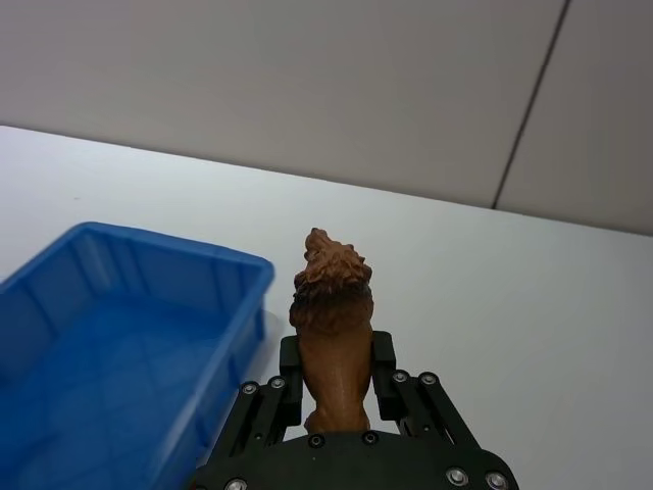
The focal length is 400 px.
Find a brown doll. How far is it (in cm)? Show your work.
Position in the image: (332, 331)
Endpoints: (295, 330), (371, 332)
Size in pixels = sqrt((371 - 295)**2 + (332 - 330)**2) = 76 px
Physical size ~ 3.1 cm
Depth = focal length * physical size / size in pixels = 400 * 3.1 / 76 = 16.3 cm
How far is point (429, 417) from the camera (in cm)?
13.4
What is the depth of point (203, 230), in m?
0.453
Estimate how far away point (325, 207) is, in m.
0.493
